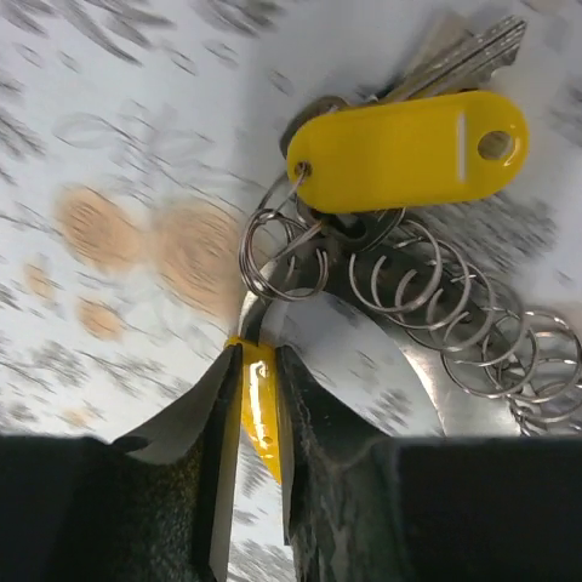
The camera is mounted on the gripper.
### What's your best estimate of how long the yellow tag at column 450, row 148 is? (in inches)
1.9

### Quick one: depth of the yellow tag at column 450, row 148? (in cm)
9.3

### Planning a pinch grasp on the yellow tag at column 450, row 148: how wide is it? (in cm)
2.1

